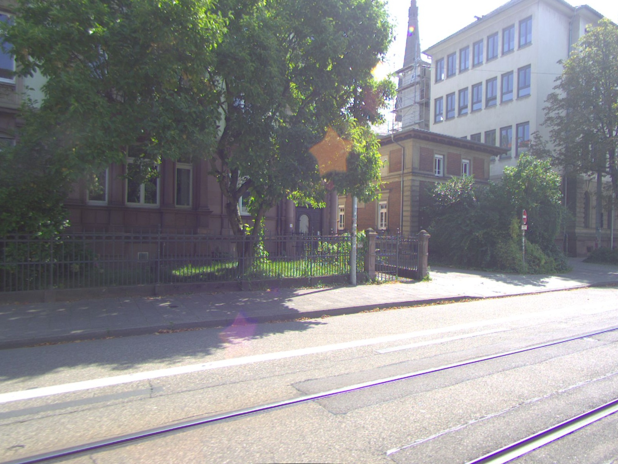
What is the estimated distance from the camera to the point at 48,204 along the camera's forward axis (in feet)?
26.2

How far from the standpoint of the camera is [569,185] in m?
31.6

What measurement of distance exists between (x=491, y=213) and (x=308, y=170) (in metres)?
12.9

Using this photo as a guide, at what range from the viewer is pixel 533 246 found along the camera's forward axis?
18.1 meters

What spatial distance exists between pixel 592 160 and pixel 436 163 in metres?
10.4

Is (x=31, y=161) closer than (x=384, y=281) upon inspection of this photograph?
Yes

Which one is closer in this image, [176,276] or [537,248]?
[176,276]

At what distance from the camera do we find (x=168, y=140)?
24.2 feet

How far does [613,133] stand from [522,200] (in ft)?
35.2

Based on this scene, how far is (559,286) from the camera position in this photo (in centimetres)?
1375

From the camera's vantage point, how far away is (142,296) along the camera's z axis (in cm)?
865

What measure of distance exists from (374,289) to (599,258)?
22829 mm

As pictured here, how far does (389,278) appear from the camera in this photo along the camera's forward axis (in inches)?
505

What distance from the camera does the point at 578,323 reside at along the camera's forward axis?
7.08 m

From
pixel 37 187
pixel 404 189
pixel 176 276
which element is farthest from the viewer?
pixel 404 189

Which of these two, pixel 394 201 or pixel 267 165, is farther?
pixel 394 201

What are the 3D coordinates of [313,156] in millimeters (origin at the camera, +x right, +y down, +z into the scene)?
(112, -1744, 9097)

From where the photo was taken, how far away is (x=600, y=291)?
12.1m

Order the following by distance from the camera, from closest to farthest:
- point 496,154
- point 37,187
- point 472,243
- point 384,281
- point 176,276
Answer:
point 37,187 < point 176,276 < point 384,281 < point 472,243 < point 496,154

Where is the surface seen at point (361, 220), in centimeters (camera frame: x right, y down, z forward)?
(361, -78, 2640)

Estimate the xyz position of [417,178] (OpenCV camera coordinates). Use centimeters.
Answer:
(654, -308, 2317)

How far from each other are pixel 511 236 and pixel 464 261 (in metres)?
2.45

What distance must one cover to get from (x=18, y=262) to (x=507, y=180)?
18.5m
